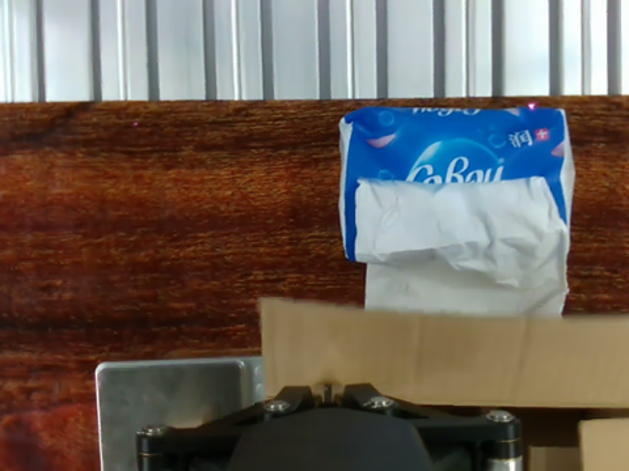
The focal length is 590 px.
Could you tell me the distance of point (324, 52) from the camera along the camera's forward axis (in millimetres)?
421

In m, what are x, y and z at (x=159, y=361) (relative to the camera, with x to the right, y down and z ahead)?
(-0.109, 0.089, 0.418)

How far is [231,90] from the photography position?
0.424 m

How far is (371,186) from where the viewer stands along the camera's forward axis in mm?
375

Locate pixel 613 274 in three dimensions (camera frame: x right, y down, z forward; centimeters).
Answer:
(21.3, 2.7, 41.6)

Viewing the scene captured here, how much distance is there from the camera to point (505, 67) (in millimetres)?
415

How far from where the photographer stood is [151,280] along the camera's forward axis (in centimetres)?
43.0

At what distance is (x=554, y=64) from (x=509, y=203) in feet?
0.397

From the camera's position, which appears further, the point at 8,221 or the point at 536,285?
the point at 8,221

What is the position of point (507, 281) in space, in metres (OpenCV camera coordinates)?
(0.130, 0.031, 0.395)

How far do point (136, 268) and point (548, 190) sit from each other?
0.286 m

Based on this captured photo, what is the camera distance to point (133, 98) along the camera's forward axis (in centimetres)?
42.7

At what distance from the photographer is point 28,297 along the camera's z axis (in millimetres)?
434

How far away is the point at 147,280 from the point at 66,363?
0.277ft

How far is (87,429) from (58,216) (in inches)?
6.14

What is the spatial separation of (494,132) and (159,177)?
9.13 inches

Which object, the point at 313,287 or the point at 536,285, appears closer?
the point at 536,285

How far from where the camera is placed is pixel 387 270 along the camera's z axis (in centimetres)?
41.9

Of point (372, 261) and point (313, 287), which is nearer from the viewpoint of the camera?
point (372, 261)

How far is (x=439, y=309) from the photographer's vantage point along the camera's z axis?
421mm

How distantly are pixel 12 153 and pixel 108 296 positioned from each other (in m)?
0.122
